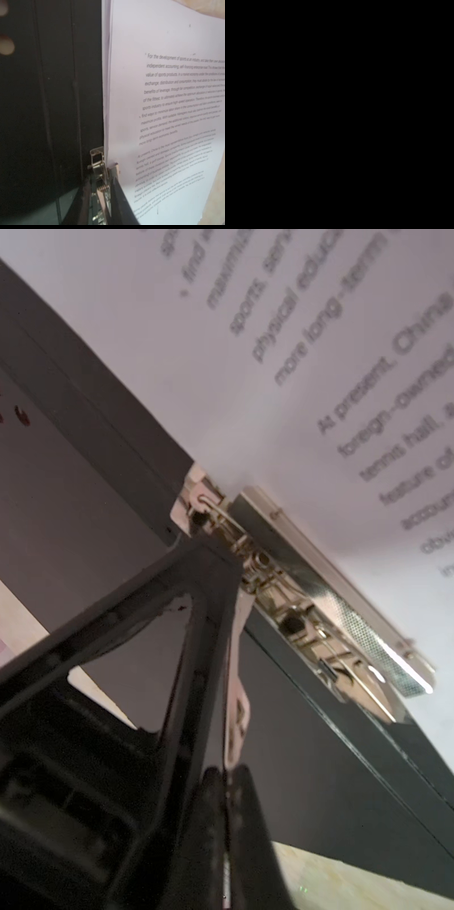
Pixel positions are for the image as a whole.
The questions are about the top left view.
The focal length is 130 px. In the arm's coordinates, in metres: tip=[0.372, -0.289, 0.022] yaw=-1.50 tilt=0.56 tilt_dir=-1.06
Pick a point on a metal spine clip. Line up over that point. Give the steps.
Metal spine clip: at (99, 165)
Spot straight below the gripper: (94, 178)
Error right in the image ≈ 0.007 m
Error up in the image ≈ 0.006 m
Image right, in the arm's axes = (cos(yaw), sin(yaw)) = (cos(-1.50), sin(-1.50)) = (0.071, -0.997)
Image up, in the arm's axes = (-sin(yaw), cos(yaw)) = (0.997, 0.071)
Move = error right × image right + error up × image up = 0.007 × (0.071, -0.997) + 0.006 × (0.997, 0.071) = (0.006, -0.007) m
Goal = tip + move = (0.372, -0.289) + (0.006, -0.007) = (0.378, -0.296) m
Length of the move = √(0.006² + (-0.007)²) = 0.009 m
Lined up before the move (within 0.02 m)? 0.009 < 0.02, so yes
